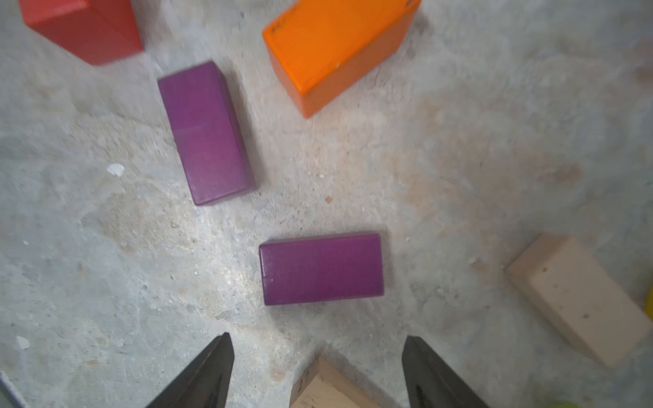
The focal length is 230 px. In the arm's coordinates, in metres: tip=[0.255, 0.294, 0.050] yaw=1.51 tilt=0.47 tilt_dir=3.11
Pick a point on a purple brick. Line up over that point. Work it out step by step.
Purple brick: at (196, 97)
Going straight down, the gripper lands at: (322, 308)
Offset right in the picture: about -0.059 m
Offset up in the picture: about 0.100 m
Picture right, in the arm's axes = (cos(yaw), sin(yaw)) = (cos(1.51), sin(1.51)) = (0.061, 0.998)
Picture up, in the arm's axes = (-sin(yaw), cos(yaw)) = (-0.998, 0.061)
Move = offset right * picture right + offset up * picture up = -0.059 * (0.061, 0.998) + 0.100 * (-0.998, 0.061) = (-0.103, -0.053) m
Goal = tip + move = (0.255, 0.294) + (-0.103, -0.053) = (0.152, 0.241) m
Distance to move = sqrt((-0.103)^2 + (-0.053)^2) = 0.116 m
Already lined up (within 0.02 m)? 0.116 >= 0.02, so no
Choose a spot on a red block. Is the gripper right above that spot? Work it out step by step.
Red block: at (91, 27)
Going straight down, the gripper lands at: (322, 308)
Offset right in the picture: about -0.101 m
Offset up in the picture: about 0.125 m
Picture right, in the arm's axes = (cos(yaw), sin(yaw)) = (cos(1.51), sin(1.51)) = (0.061, 0.998)
Picture up, in the arm's axes = (-sin(yaw), cos(yaw)) = (-0.998, 0.061)
Move = offset right * picture right + offset up * picture up = -0.101 * (0.061, 0.998) + 0.125 * (-0.998, 0.061) = (-0.131, -0.093) m
Goal = tip + move = (0.255, 0.294) + (-0.131, -0.093) = (0.124, 0.201) m
Distance to move = sqrt((-0.131)^2 + (-0.093)^2) = 0.161 m
Lined up (within 0.02 m)? 0.161 >= 0.02, so no
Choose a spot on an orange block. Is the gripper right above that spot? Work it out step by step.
Orange block: at (330, 40)
Going straight down, the gripper lands at: (322, 308)
Offset right in the picture: about 0.003 m
Offset up in the picture: about 0.113 m
Picture right, in the arm's axes = (cos(yaw), sin(yaw)) = (cos(1.51), sin(1.51)) = (0.061, 0.998)
Picture up, in the arm's axes = (-sin(yaw), cos(yaw)) = (-0.998, 0.061)
Move = offset right * picture right + offset up * picture up = 0.003 * (0.061, 0.998) + 0.113 * (-0.998, 0.061) = (-0.113, 0.010) m
Goal = tip + move = (0.255, 0.294) + (-0.113, 0.010) = (0.142, 0.304) m
Distance to move = sqrt((-0.113)^2 + 0.010^2) = 0.113 m
Lined up (within 0.02 m)? 0.113 >= 0.02, so no
